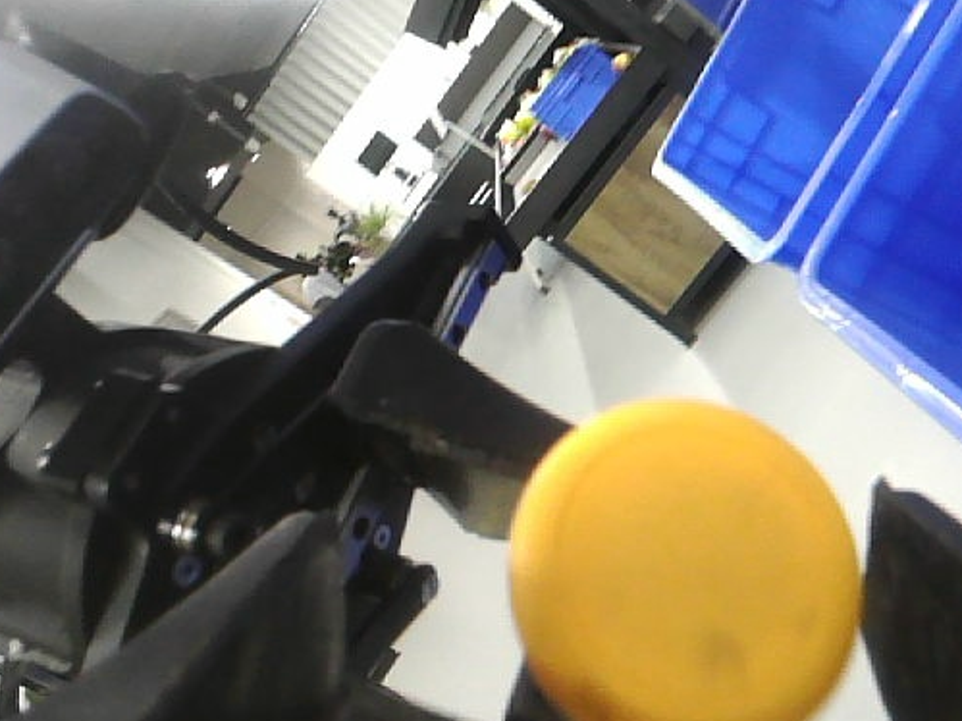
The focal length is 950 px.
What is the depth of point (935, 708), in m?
0.097
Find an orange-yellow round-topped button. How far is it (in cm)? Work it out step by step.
Position in the image: (687, 573)
Edge pixels: (519, 625), (849, 536)
Size in pixels = sqrt((849 - 519)^2 + (625 - 536)^2) = 342 px
Actual size ≈ 3.6 cm
Depth = focal length * actual size / size in pixels = 950 * 3.6 / 342 = 10.0 cm
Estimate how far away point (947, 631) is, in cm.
9.3
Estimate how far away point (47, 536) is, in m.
0.163
